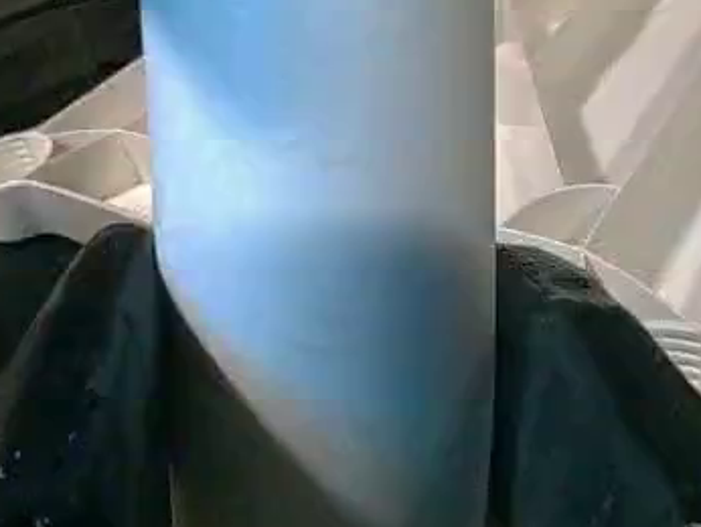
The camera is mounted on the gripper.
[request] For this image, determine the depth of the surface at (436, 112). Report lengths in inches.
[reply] 3 in
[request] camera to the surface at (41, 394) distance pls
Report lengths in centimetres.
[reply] 7 cm
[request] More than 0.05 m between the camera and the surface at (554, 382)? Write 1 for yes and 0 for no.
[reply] 1
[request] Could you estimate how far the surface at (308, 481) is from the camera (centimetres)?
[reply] 9 cm
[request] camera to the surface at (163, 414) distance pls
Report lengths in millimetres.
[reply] 92 mm
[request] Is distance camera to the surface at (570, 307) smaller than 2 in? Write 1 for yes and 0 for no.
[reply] 0
